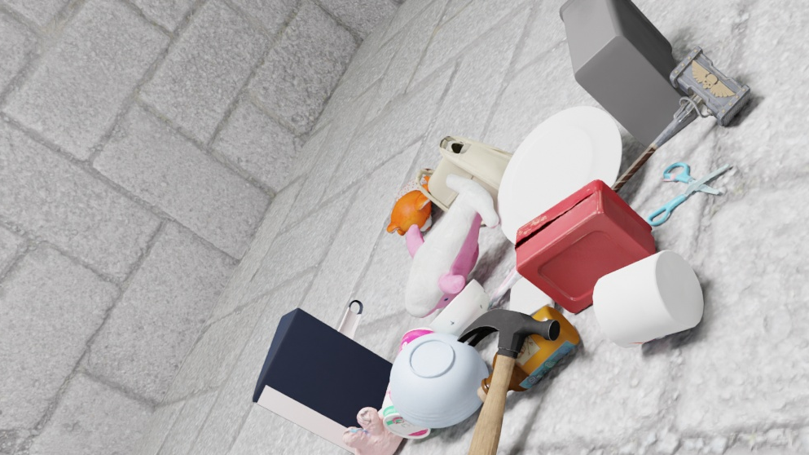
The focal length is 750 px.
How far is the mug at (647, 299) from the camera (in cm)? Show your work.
Opposite edges: (594, 316), (699, 281)
Physical size ~ 12.9 cm
Size in pixels = sqrt((699 - 594)**2 + (316 - 281)**2) = 111 px
Distance = focal length * physical size / size in pixels = 750 * 12.9 / 111 = 87.2 cm
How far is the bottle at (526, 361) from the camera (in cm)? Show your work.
Opposite edges: (483, 400), (566, 318)
Physical size ~ 15.8 cm
Size in pixels = sqrt((566 - 483)**2 + (400 - 318)**2) = 117 px
Distance = focal length * physical size / size in pixels = 750 * 15.8 / 117 = 101.3 cm
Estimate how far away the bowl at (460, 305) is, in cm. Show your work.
Opposite edges: (435, 331), (481, 285)
Physical size ~ 10.3 cm
Size in pixels = sqrt((481 - 435)**2 + (331 - 285)**2) = 65 px
Distance = focal length * physical size / size in pixels = 750 * 10.3 / 65 = 118.8 cm
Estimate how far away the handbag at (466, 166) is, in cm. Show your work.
Opposite edges: (418, 175), (503, 175)
Physical size ~ 15.6 cm
Size in pixels = 503 - 418 = 85 px
Distance = focal length * physical size / size in pixels = 750 * 15.6 / 85 = 137.6 cm
